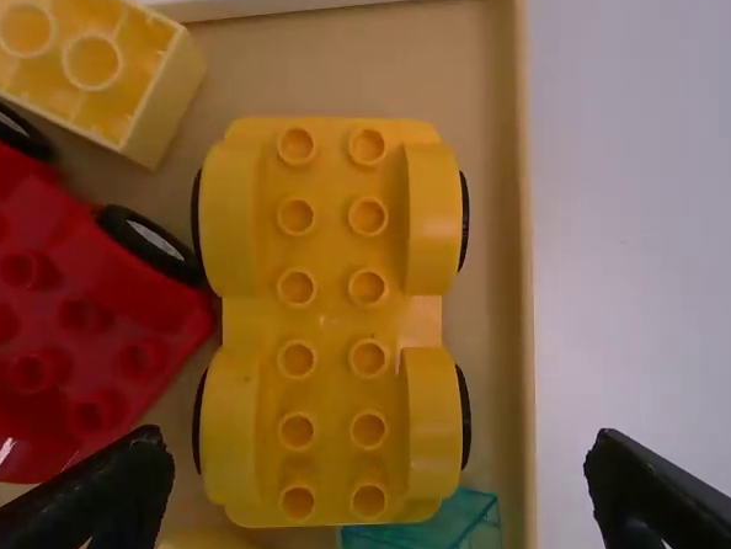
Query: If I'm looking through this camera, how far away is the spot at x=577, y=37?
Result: The camera is separated from the spot at x=577, y=37 by 13.7 centimeters.
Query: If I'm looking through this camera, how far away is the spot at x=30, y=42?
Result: The camera is separated from the spot at x=30, y=42 by 10.9 centimeters.
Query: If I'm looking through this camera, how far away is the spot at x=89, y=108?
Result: The camera is separated from the spot at x=89, y=108 by 10.9 centimeters.
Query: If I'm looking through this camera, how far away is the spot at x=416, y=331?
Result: The camera is separated from the spot at x=416, y=331 by 11.1 centimeters.
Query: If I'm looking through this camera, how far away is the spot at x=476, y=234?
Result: The camera is separated from the spot at x=476, y=234 by 13.2 centimeters.
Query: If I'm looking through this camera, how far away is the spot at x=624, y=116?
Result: The camera is separated from the spot at x=624, y=116 by 13.7 centimeters.
